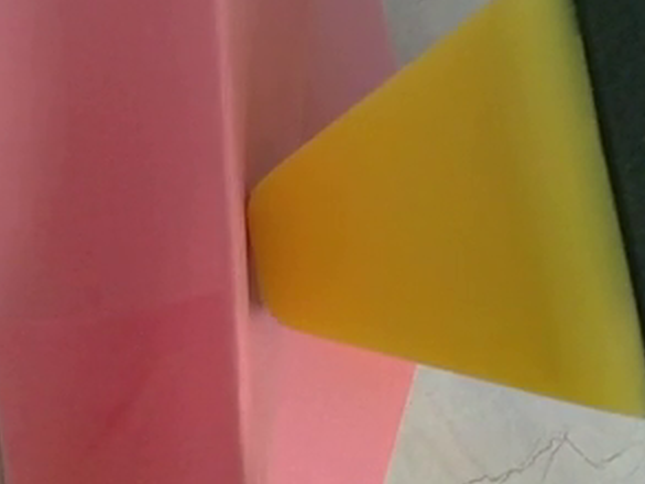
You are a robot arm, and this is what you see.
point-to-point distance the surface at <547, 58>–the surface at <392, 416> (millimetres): 91
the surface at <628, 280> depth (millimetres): 68
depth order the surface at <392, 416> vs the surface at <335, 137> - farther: surface at <392, 416>
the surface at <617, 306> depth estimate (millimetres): 68
